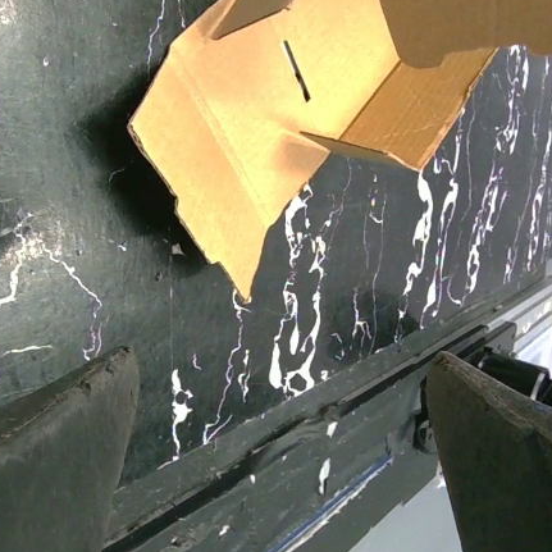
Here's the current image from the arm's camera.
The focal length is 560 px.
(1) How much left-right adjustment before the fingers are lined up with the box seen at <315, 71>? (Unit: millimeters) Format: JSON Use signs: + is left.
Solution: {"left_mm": -15}
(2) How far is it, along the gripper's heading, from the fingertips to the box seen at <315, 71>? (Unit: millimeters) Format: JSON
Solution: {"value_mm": 164}
